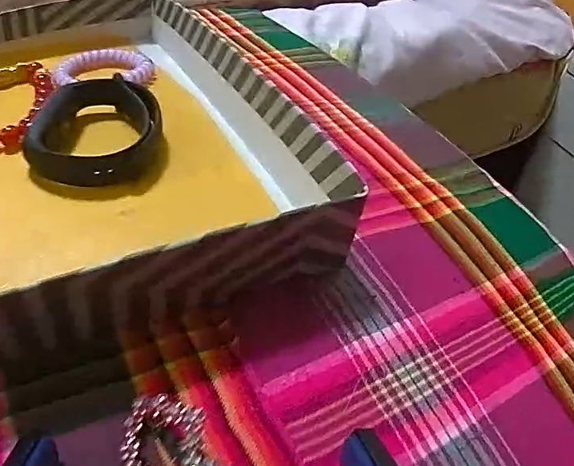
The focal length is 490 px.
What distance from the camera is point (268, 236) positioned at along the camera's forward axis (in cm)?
13.8

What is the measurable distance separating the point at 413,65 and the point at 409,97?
0.043m

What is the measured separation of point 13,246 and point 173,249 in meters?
0.073

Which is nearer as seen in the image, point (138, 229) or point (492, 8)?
point (138, 229)

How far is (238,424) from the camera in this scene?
12.5cm

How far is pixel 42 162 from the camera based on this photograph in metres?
0.172

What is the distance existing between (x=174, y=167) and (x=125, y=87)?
0.159ft

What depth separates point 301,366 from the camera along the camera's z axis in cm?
14.3

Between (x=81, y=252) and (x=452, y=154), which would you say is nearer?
(x=81, y=252)

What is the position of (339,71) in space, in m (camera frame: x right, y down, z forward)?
(0.036, -0.104, 0.305)

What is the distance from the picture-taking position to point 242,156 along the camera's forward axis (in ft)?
0.701

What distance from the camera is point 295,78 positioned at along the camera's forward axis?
11.21 inches

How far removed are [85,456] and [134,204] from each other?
9.8cm

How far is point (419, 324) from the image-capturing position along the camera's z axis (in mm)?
164

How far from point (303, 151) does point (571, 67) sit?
0.864m

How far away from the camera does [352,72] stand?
308mm

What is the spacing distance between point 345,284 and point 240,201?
0.053m

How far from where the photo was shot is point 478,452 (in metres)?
0.131

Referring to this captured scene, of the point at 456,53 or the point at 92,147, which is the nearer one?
the point at 92,147

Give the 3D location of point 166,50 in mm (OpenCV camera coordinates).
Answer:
(-70, -115, 285)

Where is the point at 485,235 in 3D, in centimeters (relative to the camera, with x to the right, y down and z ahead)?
(8.8, -0.1, 20.6)

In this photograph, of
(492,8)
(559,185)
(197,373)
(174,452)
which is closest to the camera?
(174,452)

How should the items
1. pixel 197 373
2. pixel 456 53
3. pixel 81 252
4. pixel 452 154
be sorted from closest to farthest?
pixel 197 373
pixel 81 252
pixel 452 154
pixel 456 53
